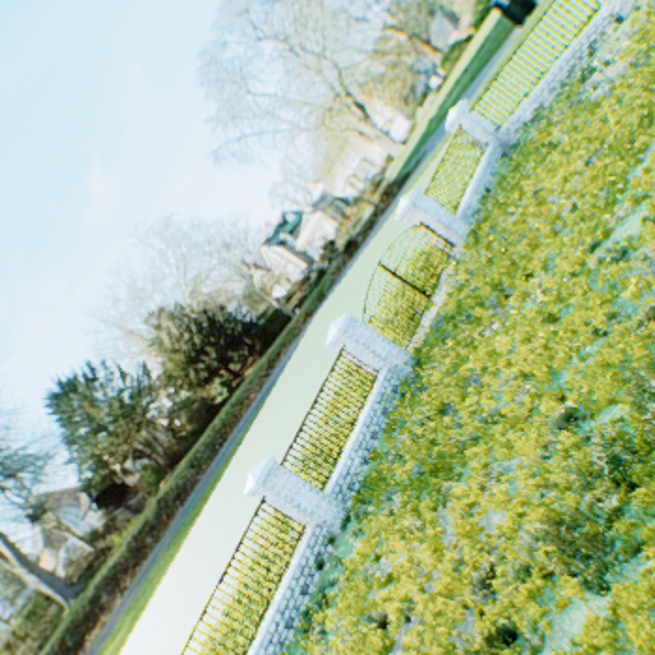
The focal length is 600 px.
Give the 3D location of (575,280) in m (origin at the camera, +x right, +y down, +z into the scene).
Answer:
(4.06, -0.66, 11.03)

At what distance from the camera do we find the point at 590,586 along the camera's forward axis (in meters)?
6.03

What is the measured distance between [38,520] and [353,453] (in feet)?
182

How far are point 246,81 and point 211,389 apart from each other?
99.4ft

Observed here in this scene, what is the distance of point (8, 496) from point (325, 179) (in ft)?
151

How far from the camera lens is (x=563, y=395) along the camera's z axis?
8.98 meters

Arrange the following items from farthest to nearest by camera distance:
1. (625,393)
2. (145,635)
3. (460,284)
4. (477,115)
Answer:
(145,635), (477,115), (460,284), (625,393)

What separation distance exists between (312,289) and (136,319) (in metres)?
19.2

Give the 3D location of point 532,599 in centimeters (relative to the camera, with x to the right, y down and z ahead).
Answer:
(226, 305, 660)

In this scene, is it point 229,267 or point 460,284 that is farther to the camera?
point 229,267

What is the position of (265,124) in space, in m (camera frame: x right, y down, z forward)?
(-6.55, -19.11, 62.78)

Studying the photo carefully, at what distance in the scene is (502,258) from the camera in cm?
1588

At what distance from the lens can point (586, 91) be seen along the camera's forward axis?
18.7 metres

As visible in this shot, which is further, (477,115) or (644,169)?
(477,115)

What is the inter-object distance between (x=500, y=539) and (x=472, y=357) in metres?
6.41

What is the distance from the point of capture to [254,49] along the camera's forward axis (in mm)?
60619

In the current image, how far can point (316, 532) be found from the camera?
13.7m

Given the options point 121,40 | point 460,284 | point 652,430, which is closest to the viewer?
point 652,430

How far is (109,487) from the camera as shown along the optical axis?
61314 mm

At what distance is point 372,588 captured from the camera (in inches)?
399

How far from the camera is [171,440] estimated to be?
6369 cm

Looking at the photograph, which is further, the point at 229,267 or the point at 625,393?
the point at 229,267

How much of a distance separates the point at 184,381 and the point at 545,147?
169ft
